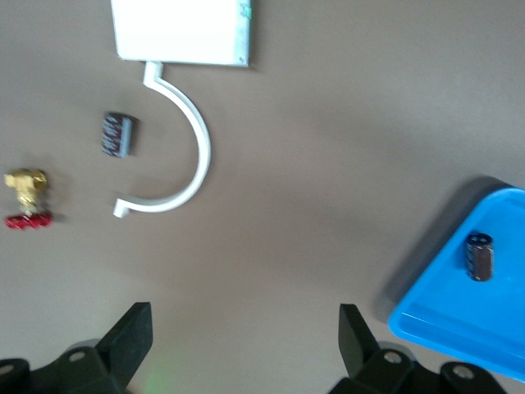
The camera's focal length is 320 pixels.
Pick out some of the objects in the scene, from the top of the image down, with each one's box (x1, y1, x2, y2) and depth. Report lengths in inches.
- white box: [112, 0, 251, 66]; 11.9 in
- white curved hook: [113, 62, 211, 218]; 13.3 in
- black capacitor: [102, 112, 135, 158]; 14.1 in
- brass valve: [5, 169, 48, 216]; 15.7 in
- blue plastic tray: [389, 188, 525, 382]; 19.2 in
- black capacitor: [466, 233, 494, 282]; 16.0 in

